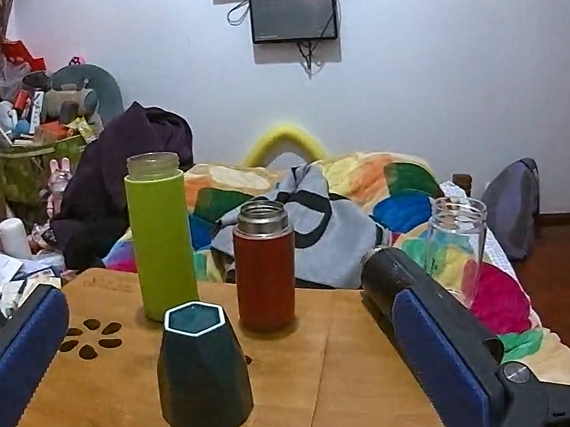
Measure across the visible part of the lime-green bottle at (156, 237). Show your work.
Real size: about 6.0 cm
Edge pixels: (133, 240), (189, 233)
Size in pixels = sqrt((189 - 133)^2 + (240 - 233)^2) = 56 px
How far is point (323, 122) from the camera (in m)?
1.843
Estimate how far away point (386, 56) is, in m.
1.653
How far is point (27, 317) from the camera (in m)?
0.090
